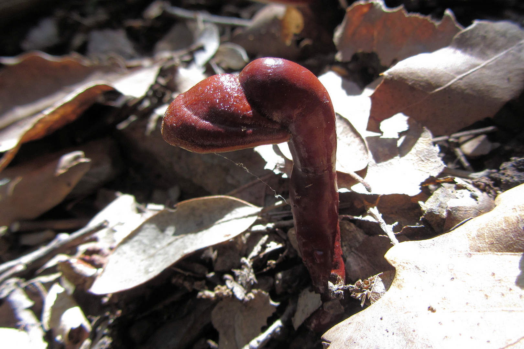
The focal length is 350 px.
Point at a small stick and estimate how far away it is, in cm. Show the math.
Pixel: (207, 16)
Opposite edges: (164, 9), (251, 24)
Apparent span = sqrt((251 - 164)**2 + (24 - 9)**2) = 88 px
Actual span ~ 4.9 cm
Distance from the camera = focal length * actual span / apparent span = 350 * 4.9 / 88 = 19.5 cm
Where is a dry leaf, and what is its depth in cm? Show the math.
Pixel: (173, 240)
Opposite edges: (89, 290), (246, 202)
Apparent span = sqrt((246 - 89)**2 + (290 - 202)**2) = 180 px
Actual span ~ 5.7 cm
Distance from the camera = focal length * actual span / apparent span = 350 * 5.7 / 180 = 11.1 cm
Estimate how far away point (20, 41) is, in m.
0.203
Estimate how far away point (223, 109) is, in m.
0.077
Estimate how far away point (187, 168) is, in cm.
14.5
